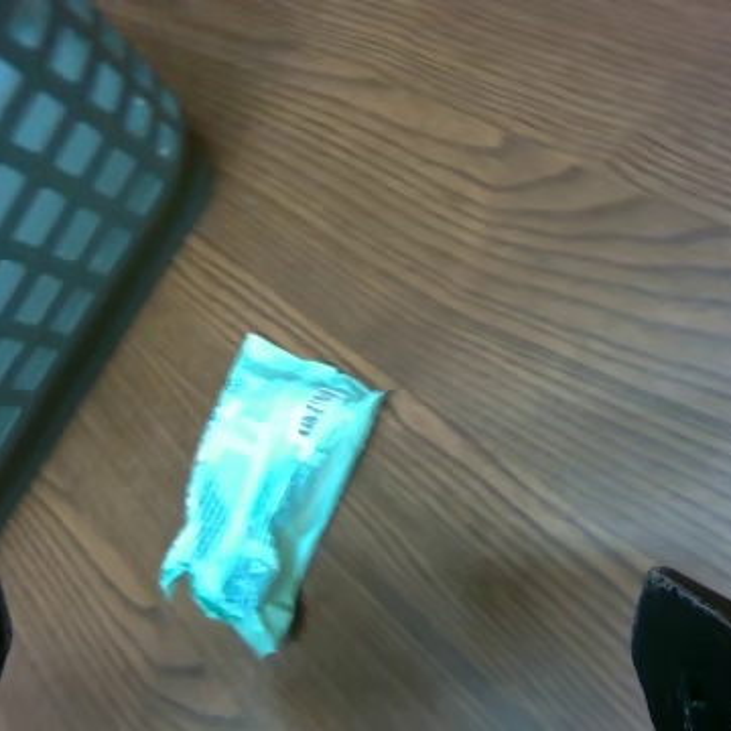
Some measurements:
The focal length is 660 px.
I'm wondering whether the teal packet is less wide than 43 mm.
no
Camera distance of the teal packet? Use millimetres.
~288 mm
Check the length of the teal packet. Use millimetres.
~121 mm
